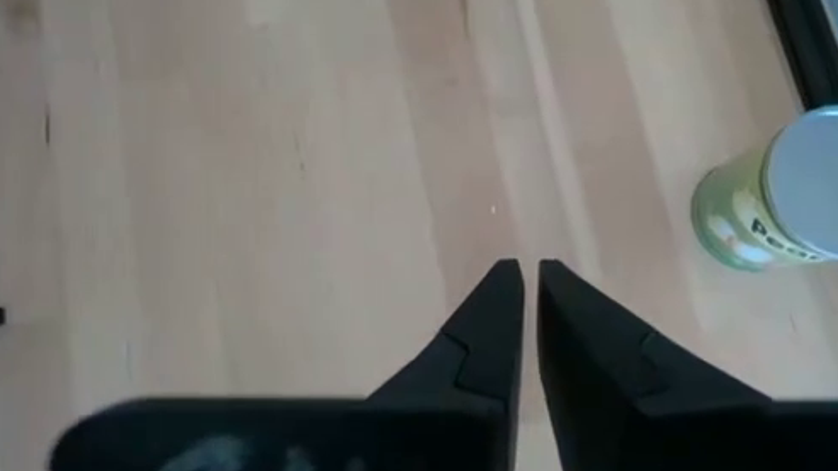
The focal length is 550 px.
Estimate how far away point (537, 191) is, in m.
0.34
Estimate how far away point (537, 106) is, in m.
0.35
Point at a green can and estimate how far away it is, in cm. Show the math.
Pixel: (813, 196)
Edge pixels: (801, 116), (813, 262)
Size in pixels = √((813 - 801)² + (262 - 116)²) = 146 px
Physical size ≈ 6.5 cm
Depth = focal length · physical size / size in pixels = 550 · 6.5 / 146 = 24.5 cm
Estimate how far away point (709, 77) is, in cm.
34.7
